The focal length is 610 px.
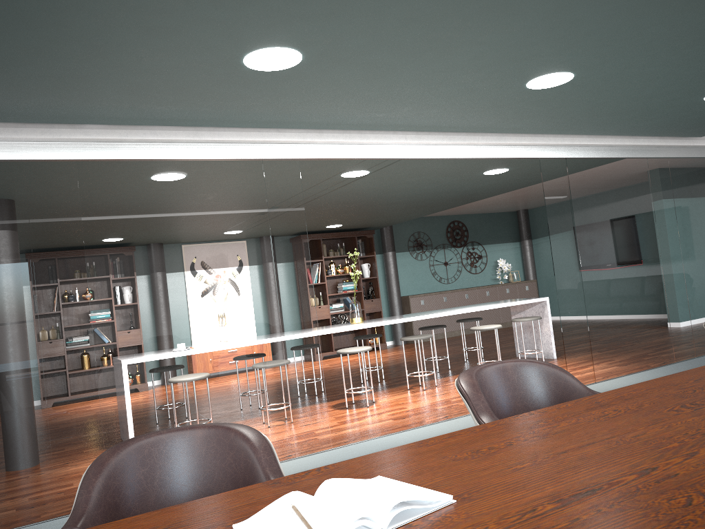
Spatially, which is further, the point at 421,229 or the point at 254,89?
the point at 421,229

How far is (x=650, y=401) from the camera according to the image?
54.7 inches

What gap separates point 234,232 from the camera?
140 inches

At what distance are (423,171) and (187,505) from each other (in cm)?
481

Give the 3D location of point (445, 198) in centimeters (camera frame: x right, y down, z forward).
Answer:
(116, -82, 764)

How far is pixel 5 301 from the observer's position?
9.80 feet

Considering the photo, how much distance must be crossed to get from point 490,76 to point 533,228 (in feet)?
31.3

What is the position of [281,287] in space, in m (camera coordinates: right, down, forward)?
(-0.43, 0.14, 3.66)

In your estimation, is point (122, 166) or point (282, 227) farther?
point (282, 227)

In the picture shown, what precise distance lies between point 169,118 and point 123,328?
44.5 inches

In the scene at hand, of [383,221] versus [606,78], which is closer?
[606,78]

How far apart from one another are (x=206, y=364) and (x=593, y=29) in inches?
100

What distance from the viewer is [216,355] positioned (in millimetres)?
3434

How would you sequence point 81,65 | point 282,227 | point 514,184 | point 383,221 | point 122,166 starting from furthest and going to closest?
point 383,221
point 514,184
point 282,227
point 122,166
point 81,65

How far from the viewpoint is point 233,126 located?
3453mm

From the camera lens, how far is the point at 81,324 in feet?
10.3

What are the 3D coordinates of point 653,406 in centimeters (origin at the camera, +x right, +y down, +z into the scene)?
(66, 31, 134)

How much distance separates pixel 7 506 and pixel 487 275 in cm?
993

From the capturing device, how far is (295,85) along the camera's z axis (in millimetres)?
2897

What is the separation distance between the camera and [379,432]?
4.39 m

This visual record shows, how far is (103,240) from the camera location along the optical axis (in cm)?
322

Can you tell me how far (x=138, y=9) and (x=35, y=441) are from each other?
2.14 m

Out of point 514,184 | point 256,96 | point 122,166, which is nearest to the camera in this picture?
point 256,96
